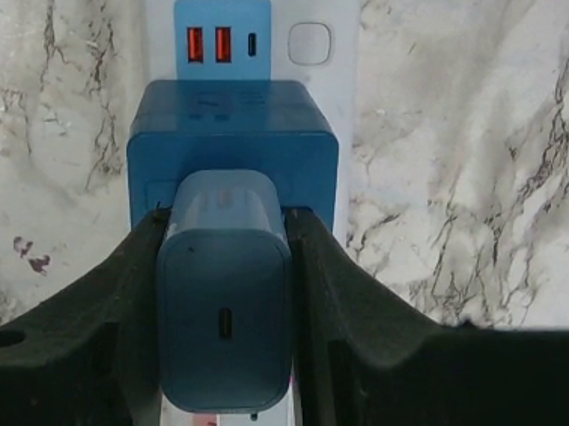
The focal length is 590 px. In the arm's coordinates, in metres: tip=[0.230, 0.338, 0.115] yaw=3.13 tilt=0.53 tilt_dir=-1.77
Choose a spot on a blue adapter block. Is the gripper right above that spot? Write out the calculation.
Blue adapter block: pixel (267, 128)
Where the gripper would land: (240, 225)
Offset right in the image ≈ 0.009 m
Offset up in the image ≈ 0.018 m
Image right, in the arm's axes = (cos(yaw), sin(yaw)) = (cos(3.13), sin(3.13)) = (-1.000, 0.012)
Image up, in the arm's axes = (-sin(yaw), cos(yaw)) = (-0.012, -1.000)
Move = offset right * image right + offset up * image up = 0.009 * (-1.000, 0.012) + 0.018 * (-0.012, -1.000) = (-0.009, -0.018) m
New position = tip + move = (0.230, 0.338) + (-0.009, -0.018) = (0.221, 0.320) m
Length of the move = sqrt((-0.009)^2 + (-0.018)^2) = 0.02012 m
Lined up (within 0.02 m)? 0.02012 >= 0.02, so no
